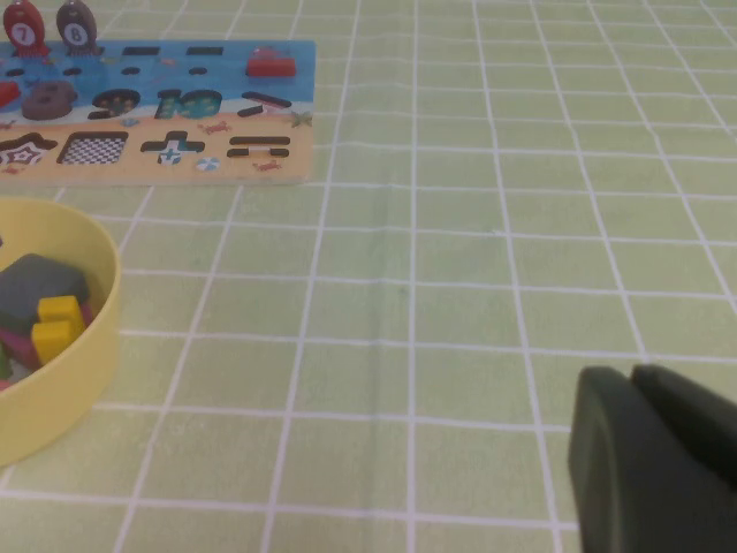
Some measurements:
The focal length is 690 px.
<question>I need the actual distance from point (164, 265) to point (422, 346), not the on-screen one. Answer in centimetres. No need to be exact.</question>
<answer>roughly 13 centimetres</answer>
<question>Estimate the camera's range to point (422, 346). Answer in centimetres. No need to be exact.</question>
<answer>Somewhere near 29 centimetres.</answer>
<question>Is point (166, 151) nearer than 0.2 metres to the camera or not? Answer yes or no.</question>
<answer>no</answer>
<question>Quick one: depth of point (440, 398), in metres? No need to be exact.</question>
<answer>It's about 0.27 metres away.</answer>
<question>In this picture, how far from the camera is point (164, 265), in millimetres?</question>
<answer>That's 332 millimetres.</answer>
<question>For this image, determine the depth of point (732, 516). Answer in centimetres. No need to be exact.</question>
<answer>7 centimetres, roughly.</answer>
